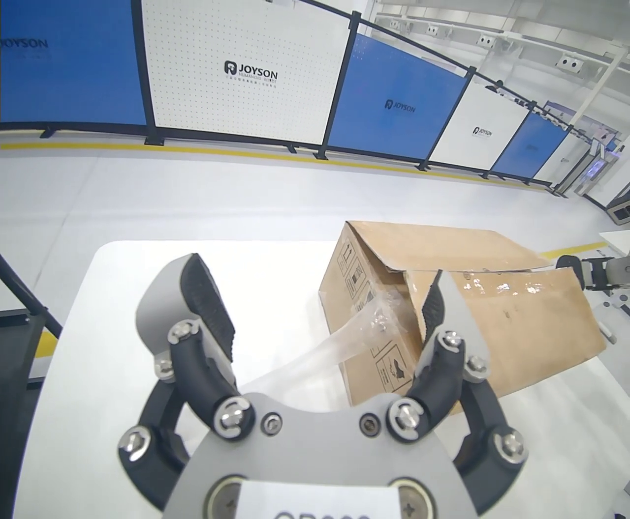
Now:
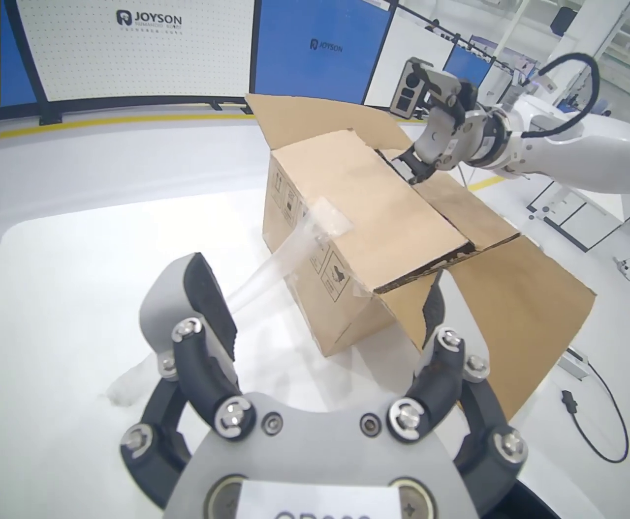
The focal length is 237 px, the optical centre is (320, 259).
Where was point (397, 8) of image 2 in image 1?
[474, 75]
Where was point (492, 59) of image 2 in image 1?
[569, 127]
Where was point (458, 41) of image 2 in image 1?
[534, 108]
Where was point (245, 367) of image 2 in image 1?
hidden
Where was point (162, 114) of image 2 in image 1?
[245, 151]
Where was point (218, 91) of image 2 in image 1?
[298, 138]
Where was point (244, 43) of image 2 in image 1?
[326, 99]
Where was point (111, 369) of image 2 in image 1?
hidden
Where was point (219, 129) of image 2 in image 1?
[290, 168]
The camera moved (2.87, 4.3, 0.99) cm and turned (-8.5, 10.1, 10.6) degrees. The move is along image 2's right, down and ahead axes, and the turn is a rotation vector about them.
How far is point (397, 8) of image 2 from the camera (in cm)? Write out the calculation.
Same point in image 1: (474, 75)
Lens distortion: too large to triangulate
Depth ≈ 209.3 cm
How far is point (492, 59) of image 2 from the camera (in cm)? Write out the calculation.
Same point in image 1: (569, 127)
Lens distortion: too large to triangulate
Depth ≈ 304.2 cm
